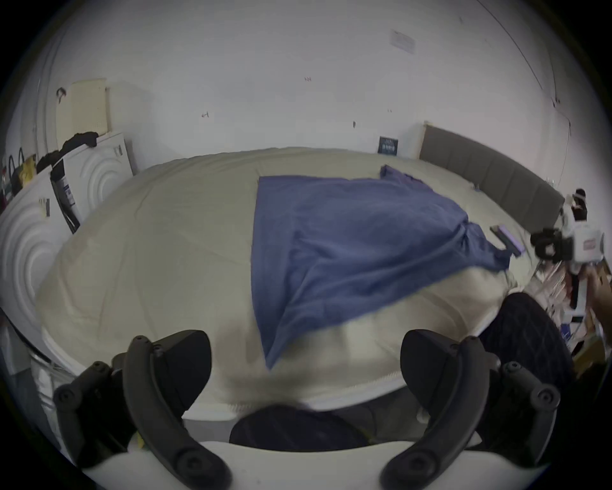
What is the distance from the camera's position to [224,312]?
21.9cm

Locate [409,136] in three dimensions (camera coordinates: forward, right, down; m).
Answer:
(1.129, 0.829, -0.874)

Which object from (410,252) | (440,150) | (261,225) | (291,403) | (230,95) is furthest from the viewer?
(440,150)

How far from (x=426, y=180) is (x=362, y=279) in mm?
741

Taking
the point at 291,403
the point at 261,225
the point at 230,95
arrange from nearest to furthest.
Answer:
the point at 291,403, the point at 261,225, the point at 230,95

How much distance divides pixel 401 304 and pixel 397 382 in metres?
0.114

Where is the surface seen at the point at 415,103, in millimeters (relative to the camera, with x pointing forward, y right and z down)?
(937, 840, -1097)

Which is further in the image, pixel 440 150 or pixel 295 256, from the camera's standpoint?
pixel 440 150

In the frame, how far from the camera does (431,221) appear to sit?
37.5 cm

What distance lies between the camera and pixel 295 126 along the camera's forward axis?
100.2 cm

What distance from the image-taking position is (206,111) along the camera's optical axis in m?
0.813

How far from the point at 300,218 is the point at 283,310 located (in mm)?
211

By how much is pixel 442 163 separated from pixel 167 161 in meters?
1.900

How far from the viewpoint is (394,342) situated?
0.200m

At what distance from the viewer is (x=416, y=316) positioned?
0.226 metres

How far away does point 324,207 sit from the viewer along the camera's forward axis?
419 mm

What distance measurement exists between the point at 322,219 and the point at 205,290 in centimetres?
26.3

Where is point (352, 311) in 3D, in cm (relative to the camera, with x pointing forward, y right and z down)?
(22.7, 6.1, 8.8)

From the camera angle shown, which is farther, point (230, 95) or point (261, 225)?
point (230, 95)

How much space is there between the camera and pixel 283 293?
0.241 meters

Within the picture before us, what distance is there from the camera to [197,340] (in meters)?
0.070

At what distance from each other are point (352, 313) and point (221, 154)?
1041mm

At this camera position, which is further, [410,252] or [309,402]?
[410,252]
